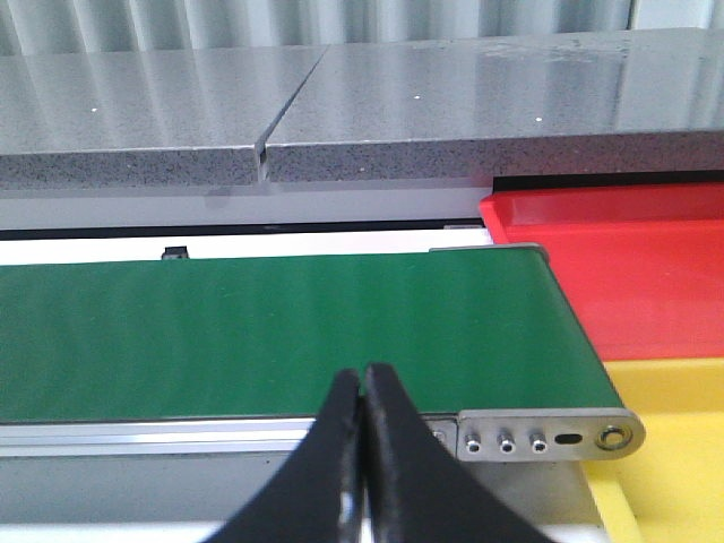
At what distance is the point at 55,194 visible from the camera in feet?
1.834

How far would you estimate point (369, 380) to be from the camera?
109 mm

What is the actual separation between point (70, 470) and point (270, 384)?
4.06 inches

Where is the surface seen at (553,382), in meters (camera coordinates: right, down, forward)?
(0.092, 0.058, 0.263)

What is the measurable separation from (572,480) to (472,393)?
0.065 m

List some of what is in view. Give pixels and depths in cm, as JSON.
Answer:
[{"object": "red tray", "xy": [611, 259], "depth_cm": 49.4}, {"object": "yellow tray", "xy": [678, 454], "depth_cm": 30.8}]

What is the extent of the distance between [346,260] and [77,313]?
16.7cm

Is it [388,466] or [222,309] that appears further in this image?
[222,309]

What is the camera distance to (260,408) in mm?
258

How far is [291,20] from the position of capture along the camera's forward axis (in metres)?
1.045

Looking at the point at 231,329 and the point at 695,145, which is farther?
the point at 695,145

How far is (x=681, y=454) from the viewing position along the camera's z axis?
0.308 metres

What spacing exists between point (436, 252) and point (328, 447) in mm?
298

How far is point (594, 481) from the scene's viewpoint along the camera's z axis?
26.2 centimetres

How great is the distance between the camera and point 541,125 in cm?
52.9

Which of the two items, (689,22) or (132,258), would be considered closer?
(132,258)

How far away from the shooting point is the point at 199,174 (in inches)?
20.86

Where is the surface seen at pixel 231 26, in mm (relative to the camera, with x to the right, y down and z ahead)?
(-239, -436, 1056)
